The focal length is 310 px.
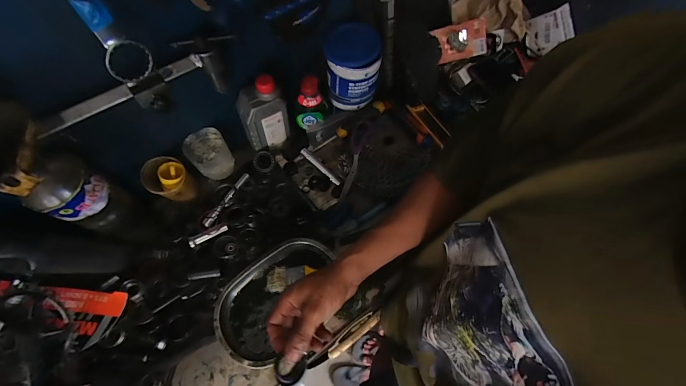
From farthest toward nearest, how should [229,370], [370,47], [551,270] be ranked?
[370,47], [229,370], [551,270]

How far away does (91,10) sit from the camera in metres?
0.317

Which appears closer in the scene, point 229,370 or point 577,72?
point 577,72

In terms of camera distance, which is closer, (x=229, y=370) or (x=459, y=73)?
(x=229, y=370)

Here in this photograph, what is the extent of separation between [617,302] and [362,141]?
52.1 centimetres

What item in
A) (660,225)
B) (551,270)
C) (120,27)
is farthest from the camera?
(120,27)

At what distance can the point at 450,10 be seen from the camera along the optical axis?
2.354 ft

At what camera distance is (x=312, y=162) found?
0.643 m

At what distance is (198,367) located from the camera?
1.633 ft

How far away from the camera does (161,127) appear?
509 mm

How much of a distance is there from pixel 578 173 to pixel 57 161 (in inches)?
21.42

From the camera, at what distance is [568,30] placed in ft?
2.225

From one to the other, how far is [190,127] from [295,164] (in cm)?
20.8

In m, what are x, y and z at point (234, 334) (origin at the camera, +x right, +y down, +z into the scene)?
(-0.177, 0.230, 0.503)

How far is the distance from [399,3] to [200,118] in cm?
47.4

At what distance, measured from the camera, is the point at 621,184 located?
17.1 cm

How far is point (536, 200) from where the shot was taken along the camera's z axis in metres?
0.215

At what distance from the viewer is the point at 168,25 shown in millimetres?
399

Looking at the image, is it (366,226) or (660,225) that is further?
(366,226)

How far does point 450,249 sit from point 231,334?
37.9 cm

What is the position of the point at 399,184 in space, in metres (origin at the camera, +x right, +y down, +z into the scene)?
(0.113, -0.018, 0.615)

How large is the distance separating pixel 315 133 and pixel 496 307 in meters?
0.497

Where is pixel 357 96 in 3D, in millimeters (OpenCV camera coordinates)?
(29, -189, 605)
